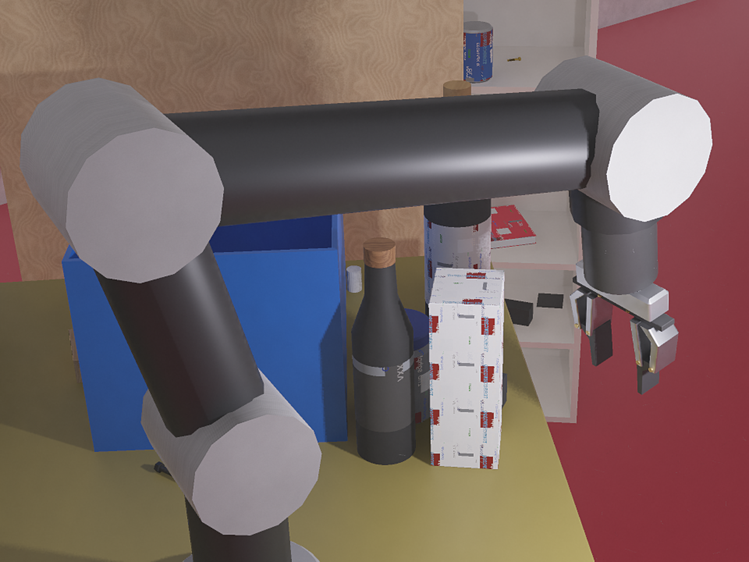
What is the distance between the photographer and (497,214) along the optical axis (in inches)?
111.29

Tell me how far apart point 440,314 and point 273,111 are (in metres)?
0.345

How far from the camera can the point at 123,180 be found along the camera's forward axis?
0.761m

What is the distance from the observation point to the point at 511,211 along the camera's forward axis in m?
2.835

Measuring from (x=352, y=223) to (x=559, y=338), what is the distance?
0.955m

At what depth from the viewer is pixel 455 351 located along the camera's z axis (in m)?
1.151

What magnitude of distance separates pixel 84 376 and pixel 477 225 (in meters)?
0.452

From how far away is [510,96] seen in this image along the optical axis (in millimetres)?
938

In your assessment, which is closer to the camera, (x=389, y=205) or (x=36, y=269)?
(x=389, y=205)

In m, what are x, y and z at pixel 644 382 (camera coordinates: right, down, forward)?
(0.245, 0.092, 1.113)

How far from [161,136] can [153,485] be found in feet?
1.766

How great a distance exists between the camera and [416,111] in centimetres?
88.8

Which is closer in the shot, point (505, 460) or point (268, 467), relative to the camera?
point (268, 467)

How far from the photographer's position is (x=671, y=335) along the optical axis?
107.0 centimetres

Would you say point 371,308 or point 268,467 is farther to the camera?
point 371,308

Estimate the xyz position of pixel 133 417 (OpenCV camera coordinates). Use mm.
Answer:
(-244, 138, 1240)

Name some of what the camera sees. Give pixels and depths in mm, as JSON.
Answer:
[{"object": "bottle", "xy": [383, 362], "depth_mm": 1165}, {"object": "cap", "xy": [353, 279], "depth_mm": 1529}]

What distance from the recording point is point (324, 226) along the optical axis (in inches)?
61.38
